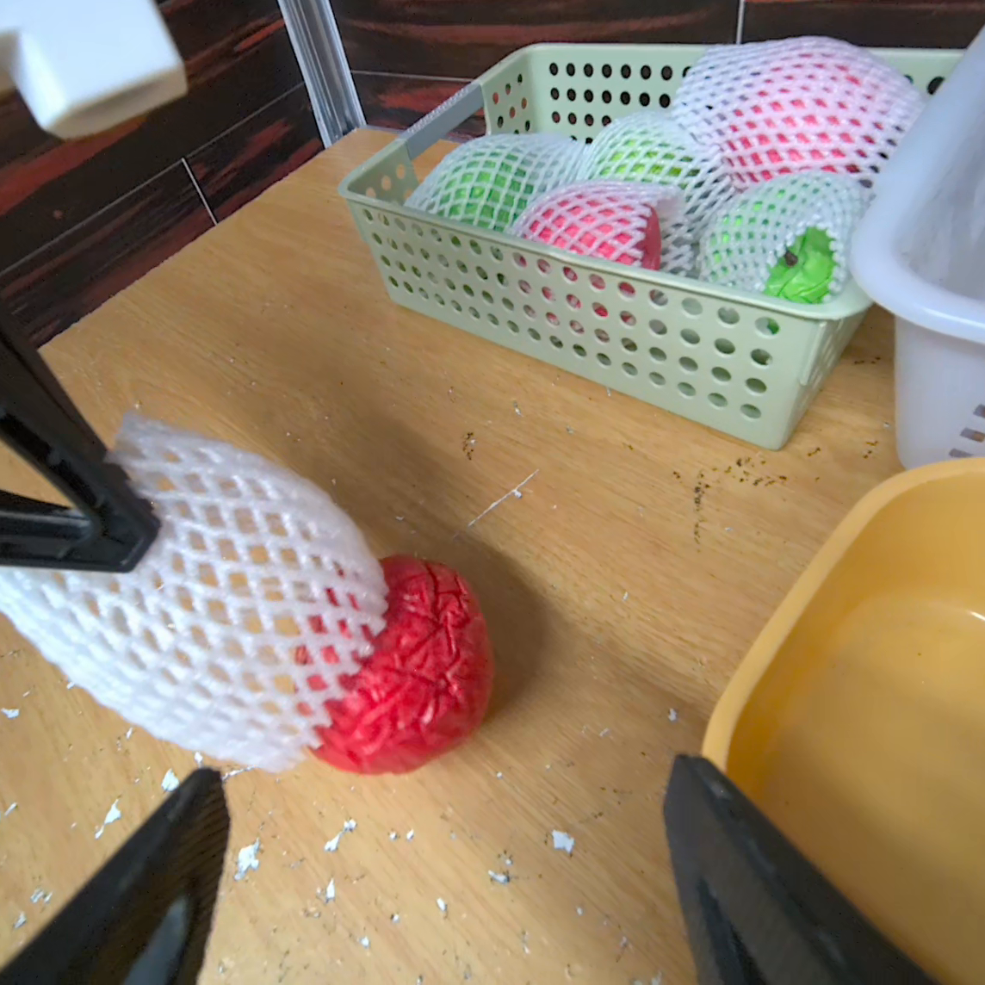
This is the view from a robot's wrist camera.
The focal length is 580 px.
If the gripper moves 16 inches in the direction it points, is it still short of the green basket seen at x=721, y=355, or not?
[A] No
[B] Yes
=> A
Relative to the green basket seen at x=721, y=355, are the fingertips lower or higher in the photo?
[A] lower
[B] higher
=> A
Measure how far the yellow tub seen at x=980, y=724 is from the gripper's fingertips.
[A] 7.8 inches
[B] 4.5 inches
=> A
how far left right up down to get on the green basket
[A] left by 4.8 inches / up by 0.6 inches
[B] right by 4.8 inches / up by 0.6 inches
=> B
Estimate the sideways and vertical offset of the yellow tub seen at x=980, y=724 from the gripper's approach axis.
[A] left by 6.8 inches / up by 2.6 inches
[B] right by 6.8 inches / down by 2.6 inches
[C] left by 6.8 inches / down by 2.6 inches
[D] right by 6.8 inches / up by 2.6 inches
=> B
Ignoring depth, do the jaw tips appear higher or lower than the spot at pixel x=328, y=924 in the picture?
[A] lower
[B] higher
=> B
